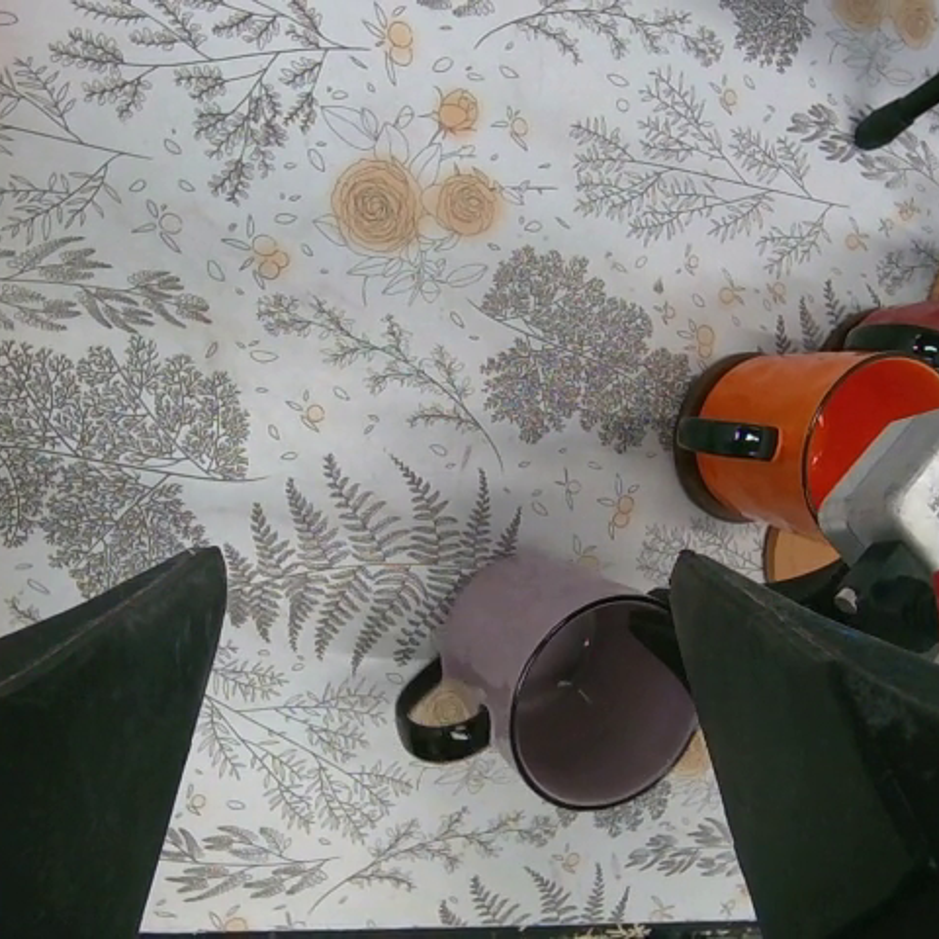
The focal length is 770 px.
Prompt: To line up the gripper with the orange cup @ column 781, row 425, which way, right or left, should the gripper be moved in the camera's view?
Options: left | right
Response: right

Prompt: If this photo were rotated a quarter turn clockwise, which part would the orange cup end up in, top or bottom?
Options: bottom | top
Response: bottom

